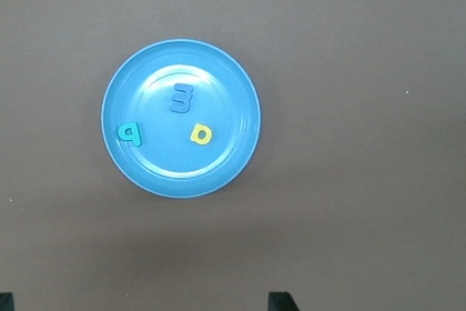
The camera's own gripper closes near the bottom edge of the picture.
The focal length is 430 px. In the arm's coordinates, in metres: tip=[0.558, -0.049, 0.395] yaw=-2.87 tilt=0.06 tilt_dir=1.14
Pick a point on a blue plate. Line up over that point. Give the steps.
Blue plate: at (225, 88)
Spot straight below the gripper: (173, 147)
Gap right in the picture ~ 0.067 m
Gap up in the picture ~ 0.075 m
Picture right, in the arm's axes = (cos(yaw), sin(yaw)) = (cos(-2.87), sin(-2.87)) = (-0.963, -0.268)
Picture up, in the arm's axes = (-sin(yaw), cos(yaw)) = (0.268, -0.963)
Move = gap right * picture right + gap up * picture up = 0.067 * (-0.963, -0.268) + 0.075 * (0.268, -0.963) = (-0.044, -0.090) m
New position = tip + move = (0.558, -0.049) + (-0.044, -0.090) = (0.514, -0.139) m
Length of the move = sqrt((-0.044)**2 + (-0.090)**2) = 0.100 m
Lined up already (within 0.02 m)? 0.100 >= 0.02, so no
